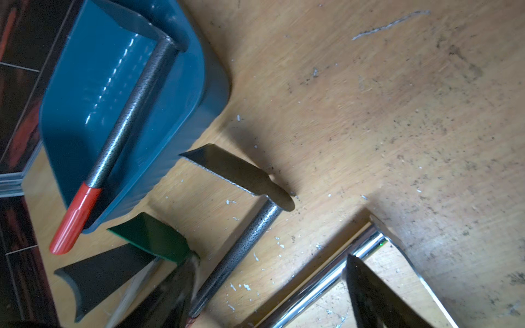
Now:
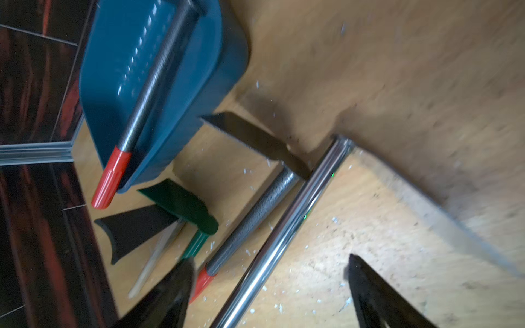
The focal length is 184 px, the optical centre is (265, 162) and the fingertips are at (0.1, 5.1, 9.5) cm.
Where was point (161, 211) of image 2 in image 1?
[135, 251]
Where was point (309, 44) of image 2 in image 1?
[286, 83]
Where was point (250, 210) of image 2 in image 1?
[235, 243]
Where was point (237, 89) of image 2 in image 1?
[218, 122]
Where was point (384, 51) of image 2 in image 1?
[351, 93]
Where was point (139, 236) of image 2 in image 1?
[109, 283]
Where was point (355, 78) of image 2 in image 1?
[328, 115]
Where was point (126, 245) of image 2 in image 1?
[93, 297]
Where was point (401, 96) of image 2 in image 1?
[369, 131]
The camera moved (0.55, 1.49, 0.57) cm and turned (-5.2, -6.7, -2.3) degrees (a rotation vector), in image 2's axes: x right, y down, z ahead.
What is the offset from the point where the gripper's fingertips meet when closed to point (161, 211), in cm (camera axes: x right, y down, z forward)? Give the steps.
In image 1: (135, 251)
Lens distortion: small, but non-square pixels can throw off triangulation
Estimated depth ~ 28.9 cm
Right of the camera ~ -16.5 cm
Down from the camera ~ 7.2 cm
Offset = (right, down, depth) - fingertips = (-16.5, 7.2, 28.9) - (0.1, 5.1, 9.5) = (-16.6, 2.1, 19.4) cm
Between the fingers? no
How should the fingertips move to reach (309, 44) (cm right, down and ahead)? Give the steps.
In image 1: (286, 83)
Lens distortion: small, but non-square pixels can throw off triangulation
Estimated depth ~ 20.1 cm
Right of the camera ~ 4.8 cm
Down from the camera ~ -12.1 cm
Offset = (right, down, depth) - fingertips = (4.8, -12.1, 20.1) - (0.1, 5.1, 9.5) = (4.7, -17.2, 10.6) cm
Between the fingers? no
